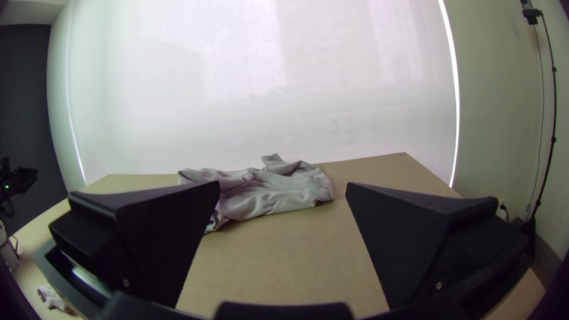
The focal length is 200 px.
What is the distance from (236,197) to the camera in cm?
38.7

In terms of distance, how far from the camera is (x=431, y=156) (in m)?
0.557

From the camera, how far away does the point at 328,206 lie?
1.125ft

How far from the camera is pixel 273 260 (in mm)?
233

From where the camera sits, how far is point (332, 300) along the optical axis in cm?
15.6

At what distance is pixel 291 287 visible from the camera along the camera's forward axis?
0.184 metres

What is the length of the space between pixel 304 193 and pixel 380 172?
199 mm

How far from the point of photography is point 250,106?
0.581m

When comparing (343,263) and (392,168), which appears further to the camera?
(392,168)

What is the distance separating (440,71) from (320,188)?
55.5 centimetres

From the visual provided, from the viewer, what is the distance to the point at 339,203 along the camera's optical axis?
13.57 inches

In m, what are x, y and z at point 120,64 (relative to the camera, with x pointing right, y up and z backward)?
(-0.660, 0.288, -0.592)

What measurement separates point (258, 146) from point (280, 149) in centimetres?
6.6

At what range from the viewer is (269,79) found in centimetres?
56.0

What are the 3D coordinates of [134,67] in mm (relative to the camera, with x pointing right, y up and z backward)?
(-563, 258, -590)

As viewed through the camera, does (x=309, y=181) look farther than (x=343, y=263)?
Yes

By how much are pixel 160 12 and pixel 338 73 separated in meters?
0.656

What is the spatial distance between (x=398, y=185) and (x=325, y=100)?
1.000ft

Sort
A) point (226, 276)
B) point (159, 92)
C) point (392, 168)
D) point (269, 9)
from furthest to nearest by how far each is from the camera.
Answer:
point (159, 92) > point (269, 9) > point (392, 168) > point (226, 276)

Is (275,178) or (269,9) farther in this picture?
(269,9)

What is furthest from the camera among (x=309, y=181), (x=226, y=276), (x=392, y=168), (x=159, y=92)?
(x=159, y=92)

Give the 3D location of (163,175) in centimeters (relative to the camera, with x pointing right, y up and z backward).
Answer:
(-41.6, -14.1, -61.3)

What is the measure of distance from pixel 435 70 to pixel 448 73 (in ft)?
0.208
